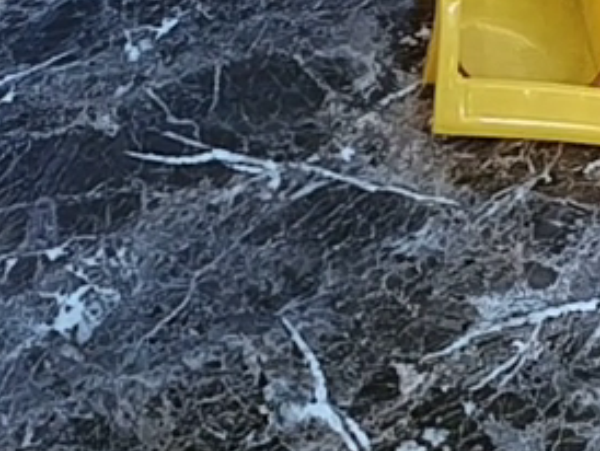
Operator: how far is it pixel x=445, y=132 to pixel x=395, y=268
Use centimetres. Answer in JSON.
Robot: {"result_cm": 7.4}
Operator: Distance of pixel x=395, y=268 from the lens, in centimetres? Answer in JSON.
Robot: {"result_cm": 35.2}
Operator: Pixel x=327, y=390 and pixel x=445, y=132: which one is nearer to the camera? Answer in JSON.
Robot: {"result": "pixel x=327, y=390"}
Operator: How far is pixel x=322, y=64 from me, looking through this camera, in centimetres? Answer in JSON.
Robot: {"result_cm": 42.4}
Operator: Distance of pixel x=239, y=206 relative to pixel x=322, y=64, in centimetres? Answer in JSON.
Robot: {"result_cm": 10.9}
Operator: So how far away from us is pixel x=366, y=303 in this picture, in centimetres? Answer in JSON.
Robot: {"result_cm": 34.2}
